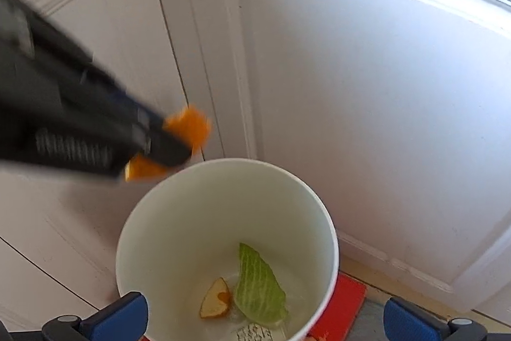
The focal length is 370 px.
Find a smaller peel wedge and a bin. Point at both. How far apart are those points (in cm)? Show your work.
Smaller peel wedge: pixel (216, 300), depth ≈ 58.6 cm
Bin: pixel (319, 219), depth ≈ 41.4 cm
Offset in the image plane ≈ 19.5 cm
Depth offset = 58.6 − 41.4 = 17.2 cm
Distance = √(offset in the image plane² + depth offset²) = √(19.5² + 17.2²) = 26.0 cm
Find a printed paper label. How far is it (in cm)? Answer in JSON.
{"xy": [256, 339], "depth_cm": 53.8}
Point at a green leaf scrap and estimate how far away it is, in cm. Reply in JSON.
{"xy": [262, 289], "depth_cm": 56.9}
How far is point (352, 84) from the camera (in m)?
0.417
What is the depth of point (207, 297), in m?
0.589
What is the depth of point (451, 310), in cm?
72.6
